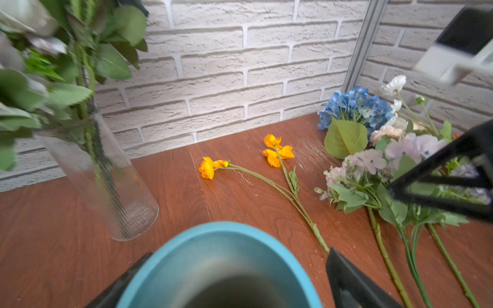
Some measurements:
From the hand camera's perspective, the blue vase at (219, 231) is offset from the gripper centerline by 23mm up.
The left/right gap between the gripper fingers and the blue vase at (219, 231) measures 11mm to the left.
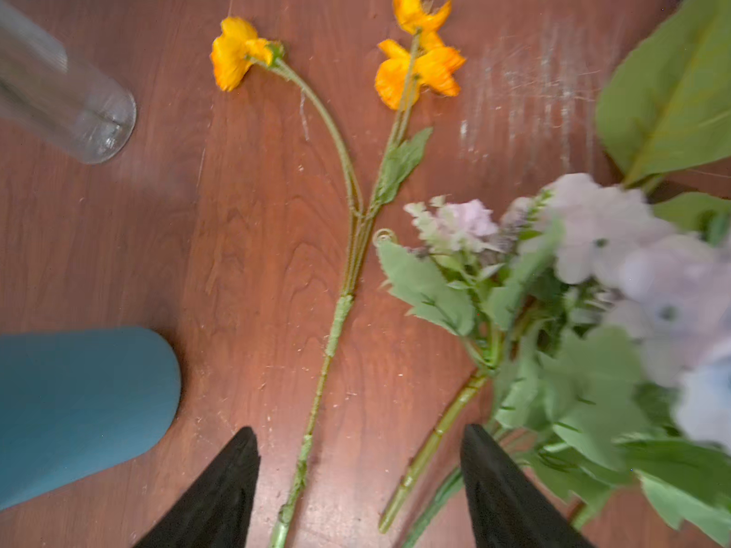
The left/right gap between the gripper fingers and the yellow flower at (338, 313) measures 20mm to the left.
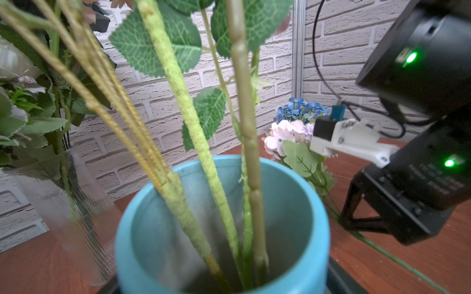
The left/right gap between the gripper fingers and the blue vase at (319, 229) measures 30mm to the right.
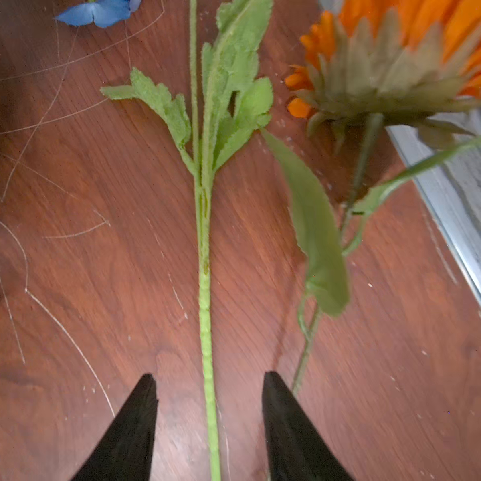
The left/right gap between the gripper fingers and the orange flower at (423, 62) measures 86mm to the right.
